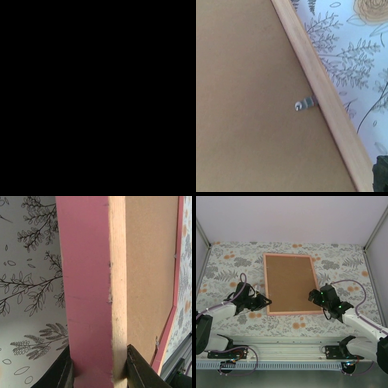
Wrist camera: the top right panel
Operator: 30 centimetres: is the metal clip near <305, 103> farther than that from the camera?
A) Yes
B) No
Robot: B
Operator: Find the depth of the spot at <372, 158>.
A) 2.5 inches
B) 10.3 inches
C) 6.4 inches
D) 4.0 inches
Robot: C
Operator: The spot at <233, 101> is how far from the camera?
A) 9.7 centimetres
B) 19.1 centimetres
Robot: B
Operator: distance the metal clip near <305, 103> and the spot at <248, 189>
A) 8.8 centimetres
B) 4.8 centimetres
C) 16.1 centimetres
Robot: A
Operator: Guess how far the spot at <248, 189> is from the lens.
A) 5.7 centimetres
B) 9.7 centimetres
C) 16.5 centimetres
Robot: C
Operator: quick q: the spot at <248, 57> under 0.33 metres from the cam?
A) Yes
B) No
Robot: A
